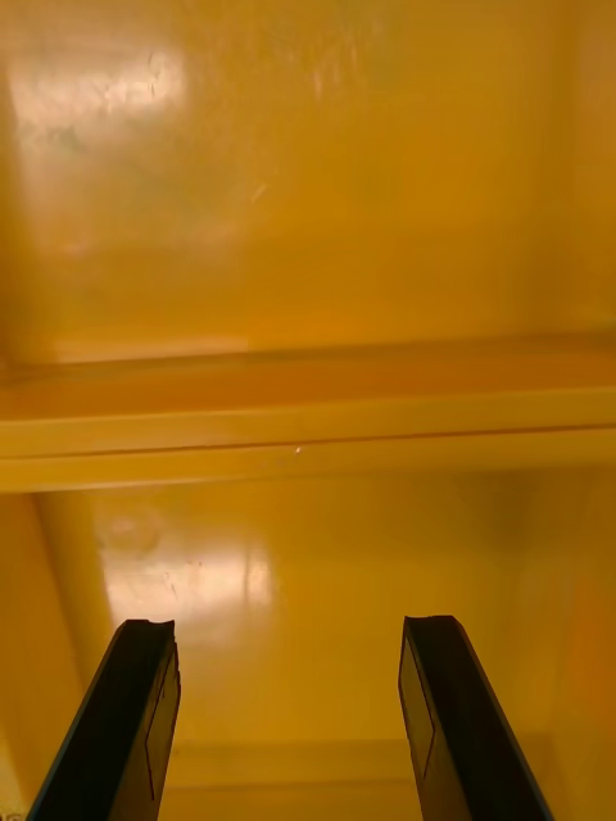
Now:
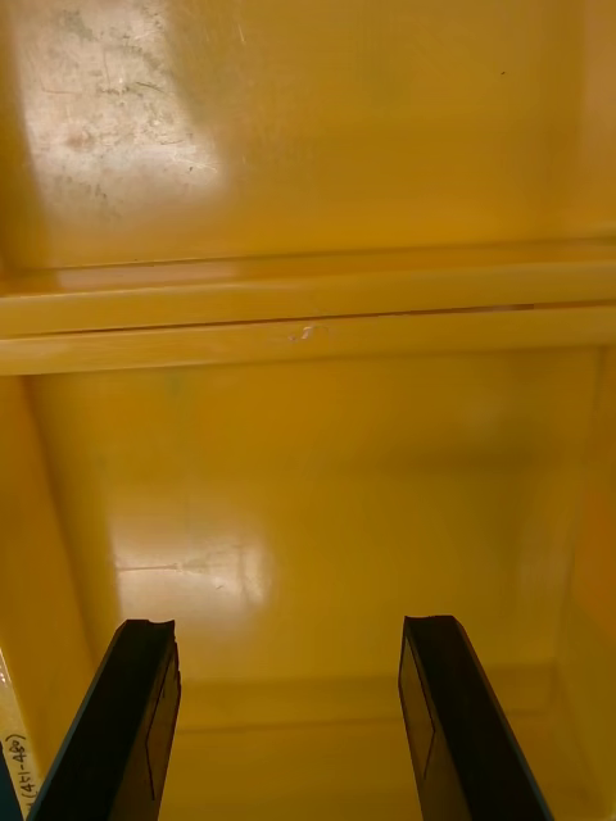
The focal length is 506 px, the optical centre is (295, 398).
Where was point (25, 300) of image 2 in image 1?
[22, 427]
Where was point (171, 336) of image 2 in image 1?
[165, 458]
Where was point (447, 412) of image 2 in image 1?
[444, 495]
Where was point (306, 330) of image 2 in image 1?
[298, 452]
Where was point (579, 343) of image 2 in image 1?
[571, 462]
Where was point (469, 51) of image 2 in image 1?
[463, 154]
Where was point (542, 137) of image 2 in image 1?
[538, 235]
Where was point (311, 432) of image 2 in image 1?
[309, 515]
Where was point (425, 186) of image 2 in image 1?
[420, 283]
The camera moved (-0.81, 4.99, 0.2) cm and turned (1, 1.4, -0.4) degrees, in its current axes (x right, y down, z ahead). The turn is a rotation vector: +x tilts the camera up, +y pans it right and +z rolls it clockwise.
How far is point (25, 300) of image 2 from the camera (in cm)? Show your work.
Match in image 1: (22, 427)
Lens distortion: small
Without the rotation = (22, 427) rotated by (-1, -1.4, 0.4) degrees = (5, 434)
Disparity in y = 434 - 300 = 134 px
Pixels from centre = 434 - 398 = 36 px
Depth = (focal length * move down - pixels from centre * move ahead) / disparity = (506 * 4.99 - 36 * 0.2) / 134 = (2524.94 - 7.2) / 134 = 2517.74 / 134 = 18.8 cm
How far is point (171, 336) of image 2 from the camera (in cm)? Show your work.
Match in image 1: (165, 458)
Lens distortion: small
Without the rotation = (165, 458) rotated by (-1, -1.4, 0.4) degrees = (151, 466)
Disparity in y = 466 - 336 = 130 px
Pixels from centre = 466 - 398 = 68 px
Depth = (focal length * move down - pixels from centre * move ahead) / disparity = (506 * 4.99 - 68 * 0.2) / 130 = (2524.94 - 13.6) / 130 = 2511.34 / 130 = 19.3 cm
